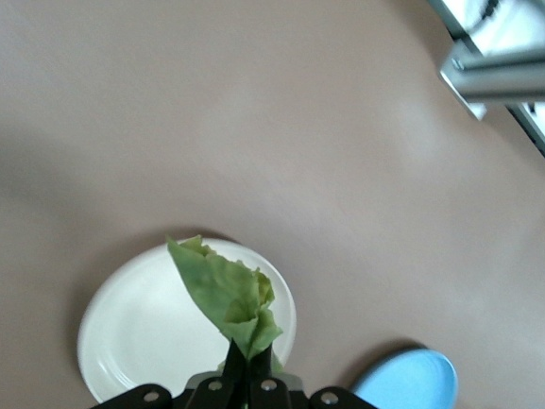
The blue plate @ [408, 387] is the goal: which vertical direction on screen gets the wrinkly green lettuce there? Down.
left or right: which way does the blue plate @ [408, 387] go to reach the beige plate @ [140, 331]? Left.
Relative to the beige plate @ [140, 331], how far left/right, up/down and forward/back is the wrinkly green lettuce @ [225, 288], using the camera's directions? Right: 103 millimetres, up: 68 millimetres and back: 187 millimetres.
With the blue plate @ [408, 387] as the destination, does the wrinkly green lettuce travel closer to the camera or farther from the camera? Farther.
